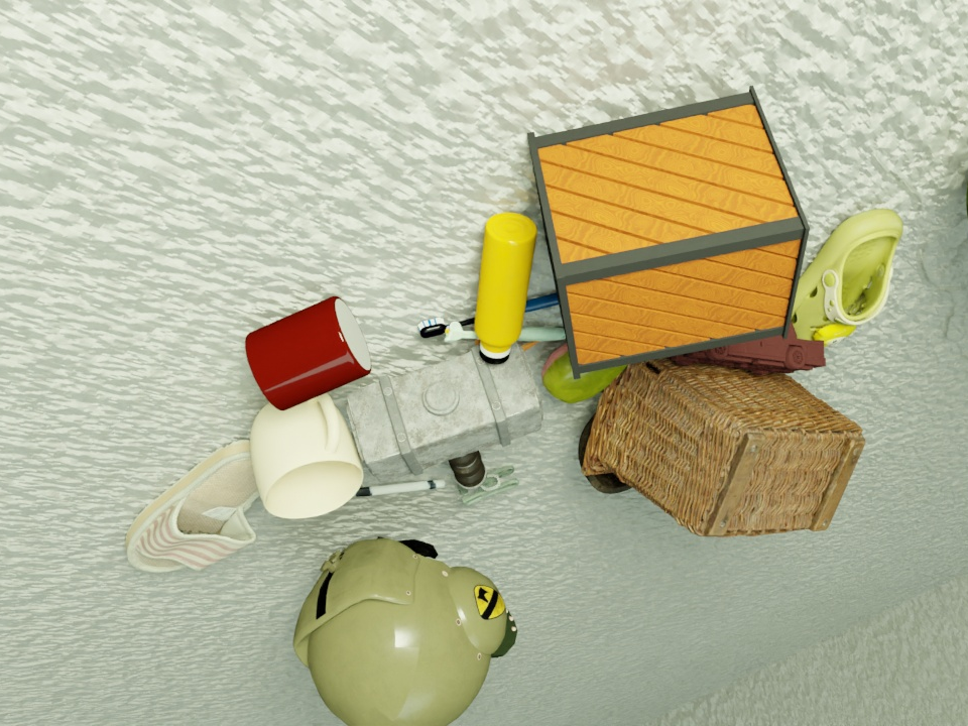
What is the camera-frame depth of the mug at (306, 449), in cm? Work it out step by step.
Edge pixels: (311, 399), (310, 518)
Actual size across the line of sight ≈ 11.3 cm
Size in the image = √((311 − 310)² + (518 − 399)²) = 119 px
Focal length ≈ 930 px
Distance from the camera = focal length × actual size / size in the image = 930 × 11.3 / 119 = 88.3 cm
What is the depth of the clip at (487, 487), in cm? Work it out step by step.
Edge pixels: (458, 492), (515, 470)
Actual size across the line of sight ≈ 7.6 cm
Size in the image = √((515 − 458)² + (492 − 470)²) = 61 px
Distance from the camera = focal length × actual size / size in the image = 930 × 7.6 / 61 = 115.9 cm
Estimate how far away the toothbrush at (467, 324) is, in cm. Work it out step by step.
Edge pixels: (419, 335), (557, 305)
Actual size across the line of sight ≈ 13.3 cm
Size in the image = √((557 − 419)² + (335 − 305)²) = 141 px
Distance from the camera = focal length × actual size / size in the image = 930 × 13.3 / 141 = 87.7 cm
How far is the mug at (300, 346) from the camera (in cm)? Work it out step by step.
Edge pixels: (253, 377), (361, 330)
Actual size across the line of sight ≈ 10.2 cm
Size in the image = √((361 − 253)² + (377 − 330)²) = 118 px
Distance from the camera = focal length × actual size / size in the image = 930 × 10.2 / 118 = 80.4 cm
